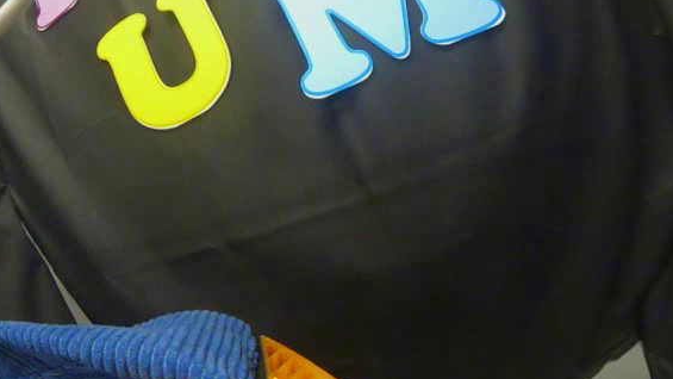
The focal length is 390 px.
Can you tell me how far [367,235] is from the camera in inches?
23.99

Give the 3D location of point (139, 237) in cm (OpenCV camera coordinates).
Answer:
(-38.4, 11.6, 68.1)

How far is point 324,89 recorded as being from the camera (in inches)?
22.63

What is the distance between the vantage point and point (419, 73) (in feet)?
1.804

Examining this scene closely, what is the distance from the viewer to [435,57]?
0.541 meters

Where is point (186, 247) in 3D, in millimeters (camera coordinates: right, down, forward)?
(-273, 126, 663)

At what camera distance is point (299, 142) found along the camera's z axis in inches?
23.47

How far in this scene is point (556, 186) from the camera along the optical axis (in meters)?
0.579

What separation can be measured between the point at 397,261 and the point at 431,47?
38.3 centimetres

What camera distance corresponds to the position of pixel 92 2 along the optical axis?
2.032 feet

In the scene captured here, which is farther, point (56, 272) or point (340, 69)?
point (56, 272)

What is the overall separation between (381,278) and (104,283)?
607 millimetres

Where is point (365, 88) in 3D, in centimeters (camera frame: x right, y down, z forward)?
(4.8, -17.1, 56.5)

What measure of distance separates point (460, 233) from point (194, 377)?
556 mm

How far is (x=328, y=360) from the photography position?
67.1cm

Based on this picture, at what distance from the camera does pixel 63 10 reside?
0.629m

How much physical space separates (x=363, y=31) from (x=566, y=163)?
0.416 m

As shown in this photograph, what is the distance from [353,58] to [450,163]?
0.235 meters

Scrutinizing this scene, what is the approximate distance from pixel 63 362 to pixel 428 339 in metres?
0.648
